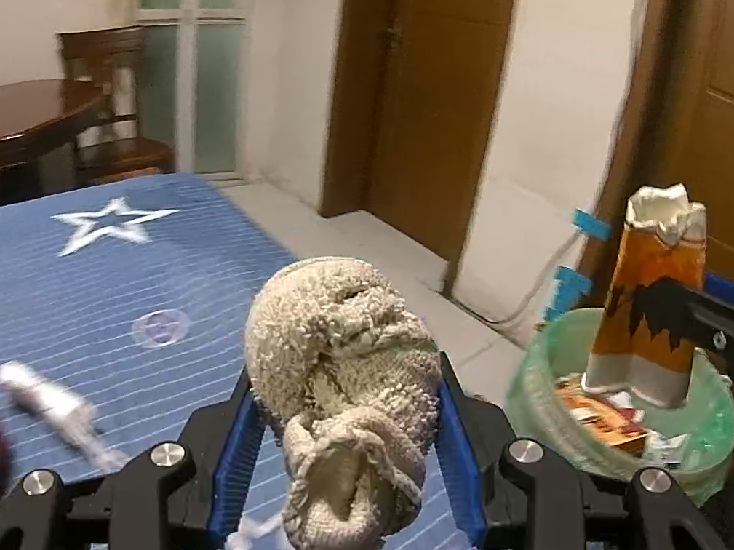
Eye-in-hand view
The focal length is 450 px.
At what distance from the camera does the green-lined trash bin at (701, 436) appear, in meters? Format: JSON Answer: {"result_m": 0.327}
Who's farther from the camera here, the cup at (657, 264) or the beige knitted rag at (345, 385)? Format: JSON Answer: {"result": "cup"}
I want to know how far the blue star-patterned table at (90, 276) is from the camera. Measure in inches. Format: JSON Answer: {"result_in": 14.1}
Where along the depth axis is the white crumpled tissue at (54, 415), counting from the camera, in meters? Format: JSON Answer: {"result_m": 0.206}
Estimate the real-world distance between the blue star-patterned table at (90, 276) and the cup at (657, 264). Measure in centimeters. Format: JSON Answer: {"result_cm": 41.3}
